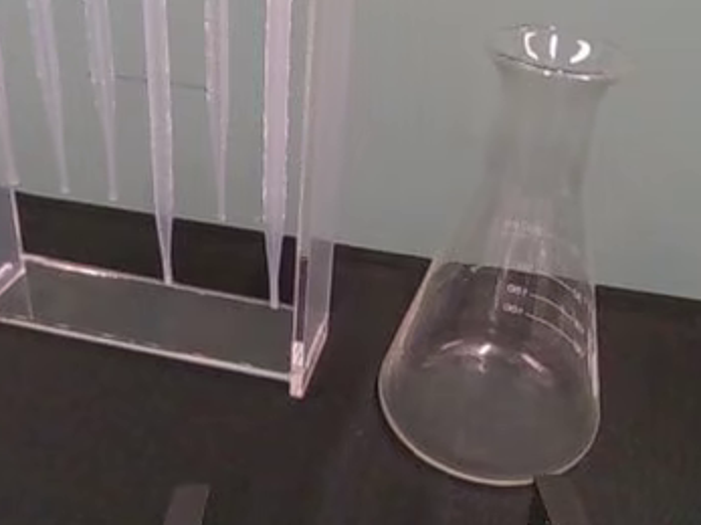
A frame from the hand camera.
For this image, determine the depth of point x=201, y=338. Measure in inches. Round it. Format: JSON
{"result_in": 13}
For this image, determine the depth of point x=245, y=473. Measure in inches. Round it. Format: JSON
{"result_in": 11}
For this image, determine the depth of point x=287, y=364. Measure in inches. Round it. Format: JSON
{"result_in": 13}
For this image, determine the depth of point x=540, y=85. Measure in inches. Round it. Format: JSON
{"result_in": 9}
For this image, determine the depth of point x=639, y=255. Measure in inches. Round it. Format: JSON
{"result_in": 26}
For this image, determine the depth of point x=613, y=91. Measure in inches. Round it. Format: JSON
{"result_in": 24}
